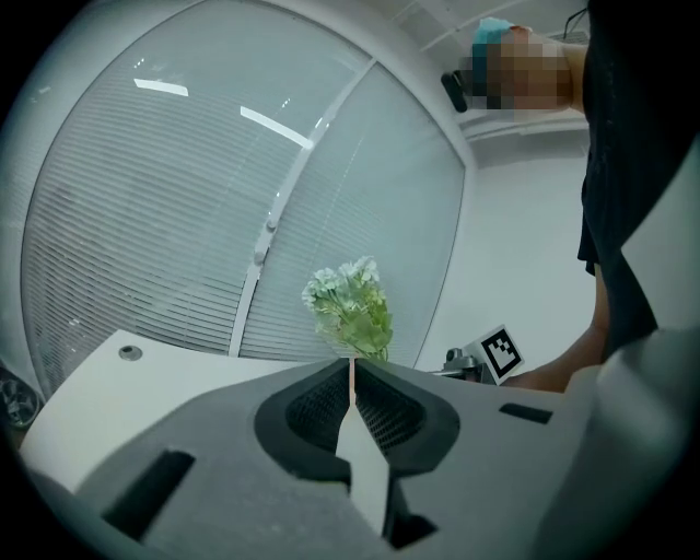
Input: Quick one: depth of the spot at column 336, row 295 (centimeters)? Roughly is fine.
Output: 22
Input: So how far away from us is the spot at column 275, row 251 in this picture (centimeters)? Roughly is fine.
Output: 49
Input: Looking at this photo, would you say the spot at column 203, row 267 is nearer to the camera than the spot at column 427, row 260?
Output: Yes
Input: The spot at column 467, row 300 is how far from the camera (centimeters)? Roughly is fine.
Output: 92
Input: Quick sanity check: the spot at column 440, row 260 more than 220 centimeters out from the camera?
Output: No
Input: Range to the spot at column 458, row 223 (centimeters)? Roughly is fine.
Output: 105
